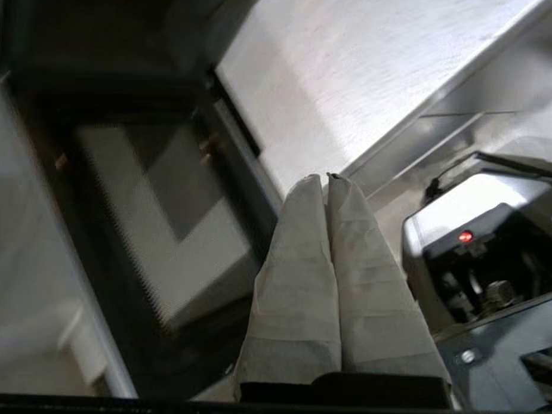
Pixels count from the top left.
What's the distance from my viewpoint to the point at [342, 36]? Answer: Approx. 437 mm
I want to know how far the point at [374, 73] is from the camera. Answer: Approx. 421 mm
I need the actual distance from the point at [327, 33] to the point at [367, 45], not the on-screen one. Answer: Approx. 56 mm
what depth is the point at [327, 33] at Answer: Approx. 450 mm
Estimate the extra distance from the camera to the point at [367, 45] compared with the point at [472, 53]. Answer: Approx. 69 mm
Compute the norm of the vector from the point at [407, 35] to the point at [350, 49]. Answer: Approx. 68 mm
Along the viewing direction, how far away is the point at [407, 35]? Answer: Approx. 389 mm
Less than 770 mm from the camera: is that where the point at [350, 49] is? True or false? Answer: True
